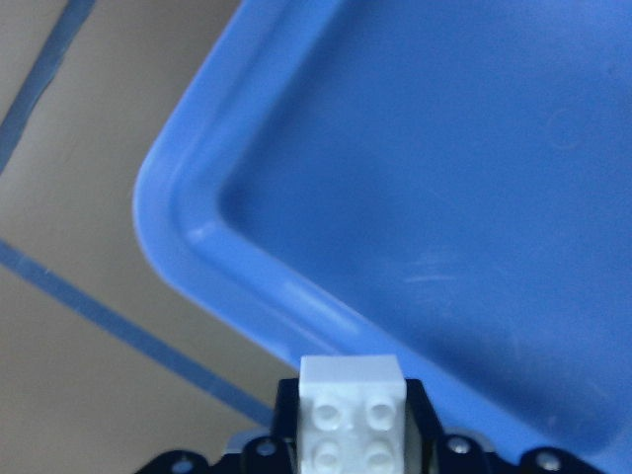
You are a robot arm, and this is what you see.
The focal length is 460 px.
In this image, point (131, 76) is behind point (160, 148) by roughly 2.7 centimeters.
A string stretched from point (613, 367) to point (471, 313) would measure 7.1 centimeters.
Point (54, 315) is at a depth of 21.6 centimeters.
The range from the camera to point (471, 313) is 20.9 centimeters.
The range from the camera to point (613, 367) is 21.1 centimeters.
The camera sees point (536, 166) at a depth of 19.7 centimeters.
